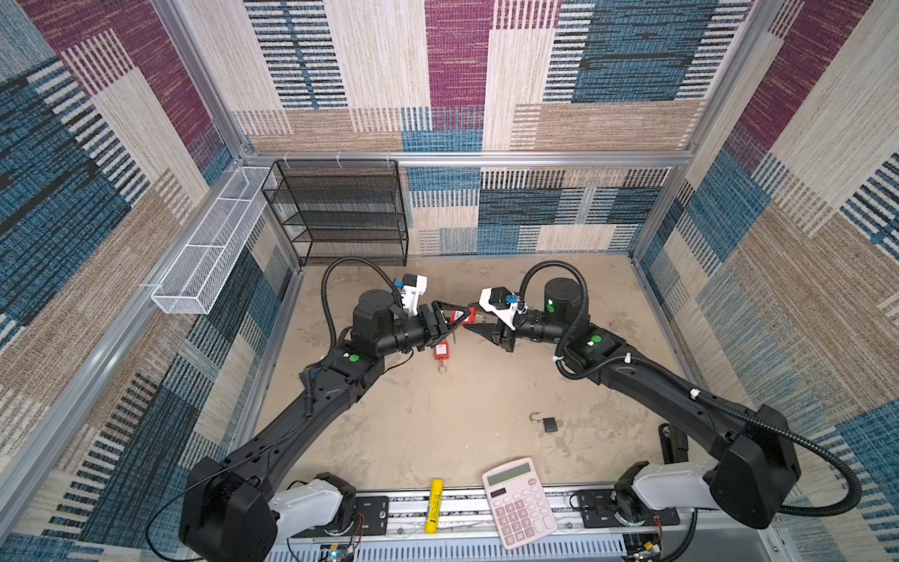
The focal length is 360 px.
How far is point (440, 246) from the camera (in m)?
1.247
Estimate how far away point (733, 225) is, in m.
0.844
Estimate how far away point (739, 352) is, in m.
0.835
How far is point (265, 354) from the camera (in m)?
1.052
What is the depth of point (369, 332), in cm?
56.9
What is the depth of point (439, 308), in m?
0.654
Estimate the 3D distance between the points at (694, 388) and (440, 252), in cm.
90.5
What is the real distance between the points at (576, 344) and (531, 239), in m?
0.720
